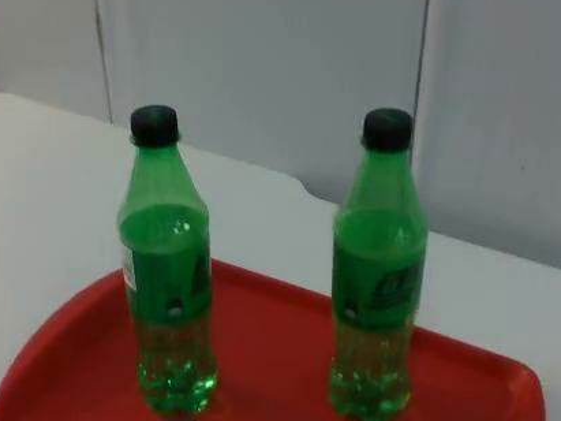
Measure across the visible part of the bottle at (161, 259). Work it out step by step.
Actual span ≈ 5.7 cm
Endpoints: (123, 261), (209, 257)
Span in pixels = √((209 − 123)² + (261 − 257)²) = 86 px
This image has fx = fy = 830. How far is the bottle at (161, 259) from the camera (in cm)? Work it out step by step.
Distance from the camera = focal length × actual span / span in pixels = 830 × 5.7 / 86 = 55.0 cm
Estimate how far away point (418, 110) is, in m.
0.80
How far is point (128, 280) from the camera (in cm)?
56.0
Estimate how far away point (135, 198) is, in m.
0.53
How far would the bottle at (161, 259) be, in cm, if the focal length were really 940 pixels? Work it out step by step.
Distance from the camera = focal length × actual span / span in pixels = 940 × 5.7 / 86 = 62.3 cm
